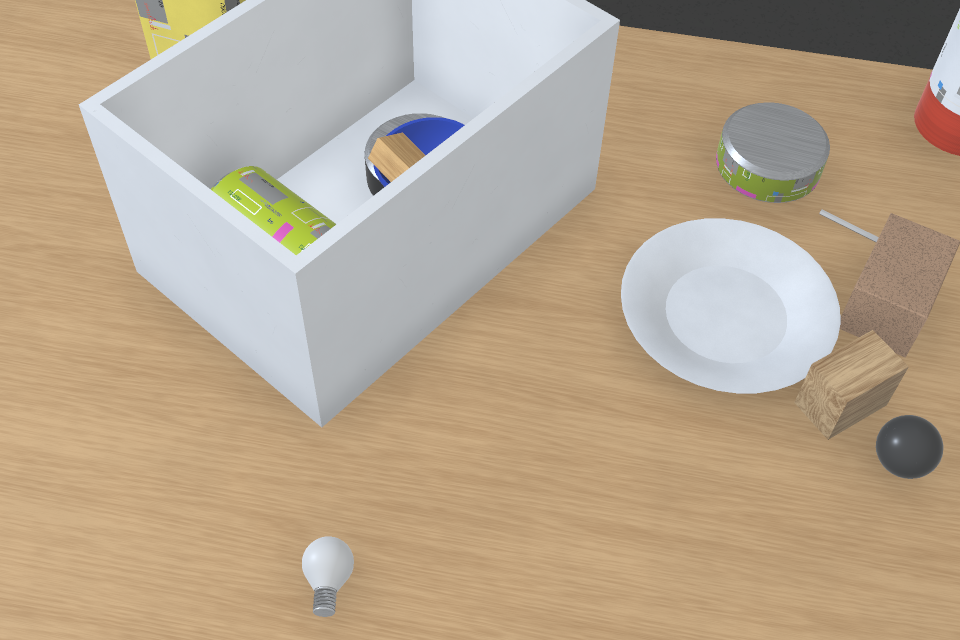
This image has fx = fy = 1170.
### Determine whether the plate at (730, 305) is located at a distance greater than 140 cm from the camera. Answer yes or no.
No

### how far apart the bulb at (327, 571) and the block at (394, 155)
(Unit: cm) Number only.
30.4

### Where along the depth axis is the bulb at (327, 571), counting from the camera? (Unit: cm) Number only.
70.8

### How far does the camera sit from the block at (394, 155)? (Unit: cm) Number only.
84.2

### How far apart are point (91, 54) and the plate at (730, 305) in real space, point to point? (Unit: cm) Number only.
58.7

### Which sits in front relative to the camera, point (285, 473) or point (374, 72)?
point (285, 473)

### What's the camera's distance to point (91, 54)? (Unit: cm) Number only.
101.5

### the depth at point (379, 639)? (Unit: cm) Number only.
71.3

